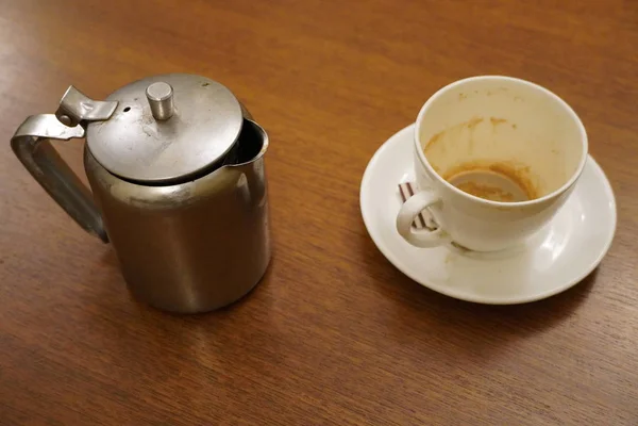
Please report the distance between the lens and the teapot lid at (x=166, y=128).

468 millimeters

Could you work out the distance between the stainless steel teapot at (x=164, y=186) and the white saucer at (x=490, y=272)?

187 millimeters

How far away does the stainless steel teapot at (x=164, y=186) sit from the point where this was shot?

460 millimeters

Find the distance between the white ceramic cup at (x=492, y=163) and the camera.

577 millimeters

How far does the camera sit from the surface at (x=625, y=229)?

560 millimeters

Does the surface at (x=473, y=332) lie beyond 1200 millimeters of the camera? Answer yes or no.

No

Depth estimate for the surface at (x=315, y=147), please.

600 millimeters

What is the depth value of the white saucer at (x=490, y=272)?

535 millimeters

